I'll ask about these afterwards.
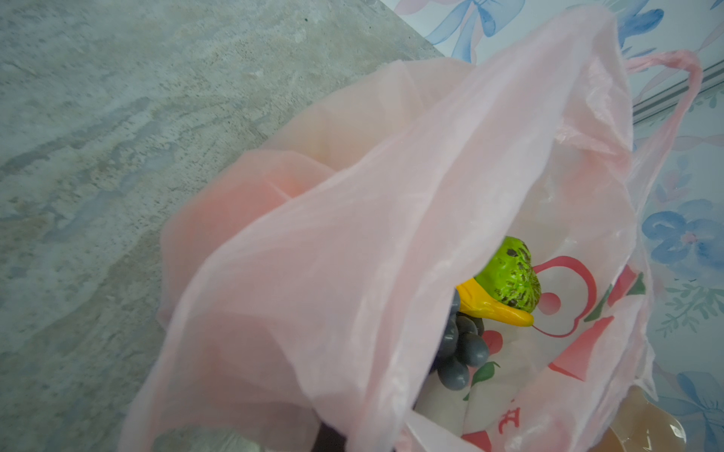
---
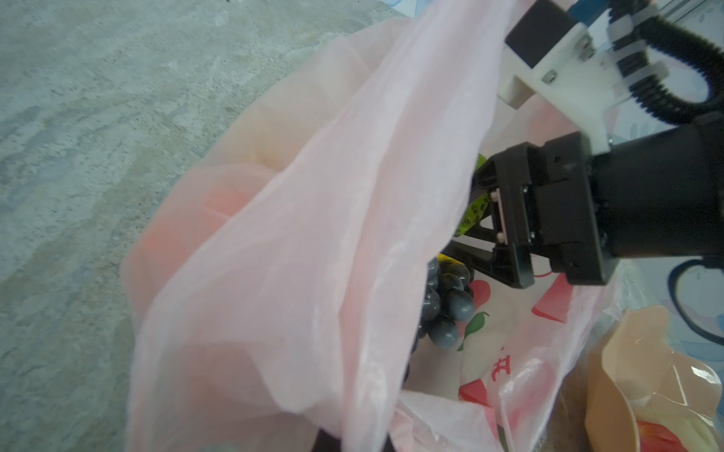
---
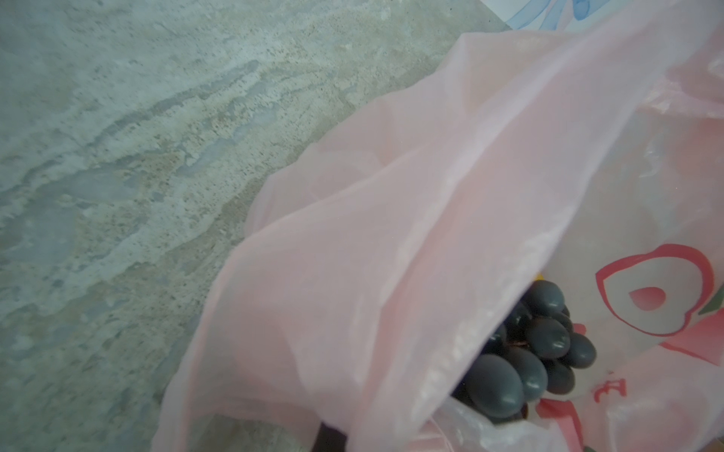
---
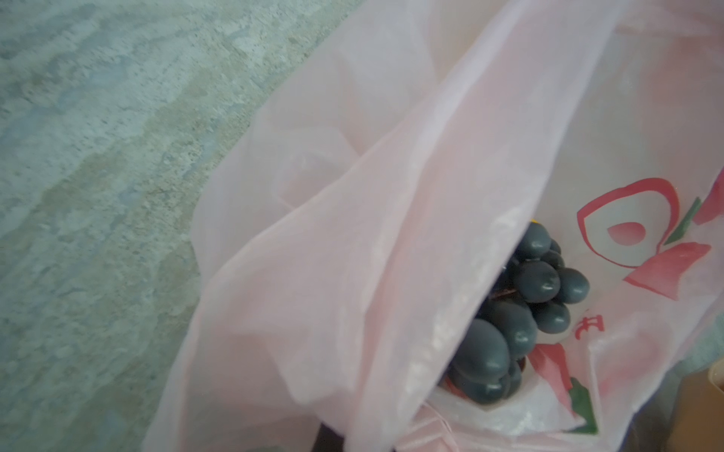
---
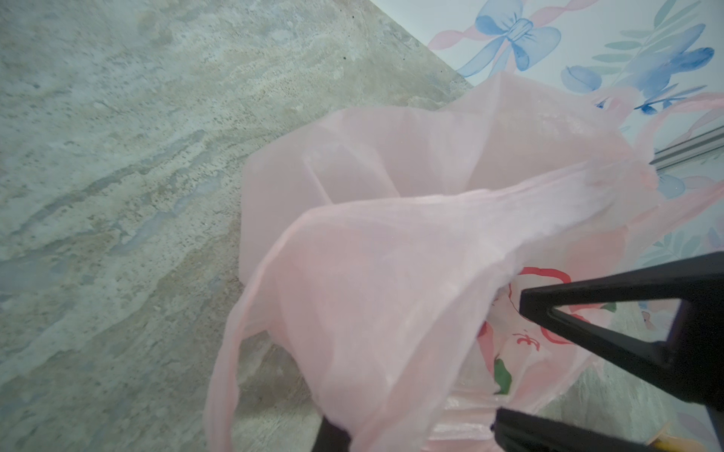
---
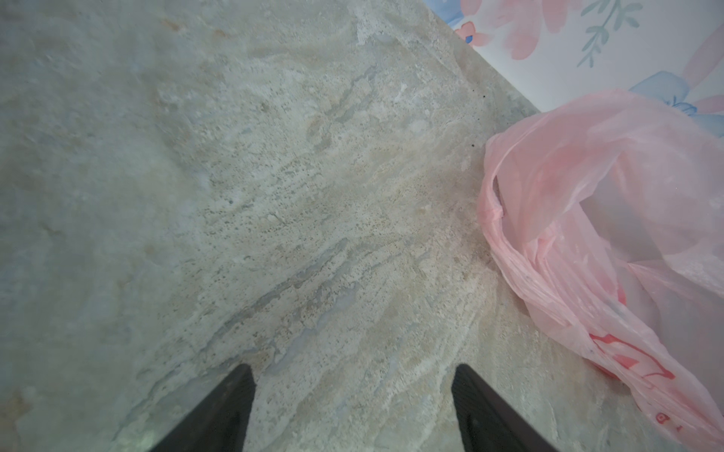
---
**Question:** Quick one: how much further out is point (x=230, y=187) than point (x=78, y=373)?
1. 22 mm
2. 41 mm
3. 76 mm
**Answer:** 2

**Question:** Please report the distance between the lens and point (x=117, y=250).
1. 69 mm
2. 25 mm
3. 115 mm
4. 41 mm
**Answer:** 3

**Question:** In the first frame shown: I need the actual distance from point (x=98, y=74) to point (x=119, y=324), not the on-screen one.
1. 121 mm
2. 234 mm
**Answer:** 1

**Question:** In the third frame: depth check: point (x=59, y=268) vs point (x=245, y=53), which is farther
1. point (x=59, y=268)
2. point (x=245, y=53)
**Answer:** 2

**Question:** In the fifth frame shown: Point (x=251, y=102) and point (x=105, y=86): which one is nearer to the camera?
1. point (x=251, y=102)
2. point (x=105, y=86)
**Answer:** 2

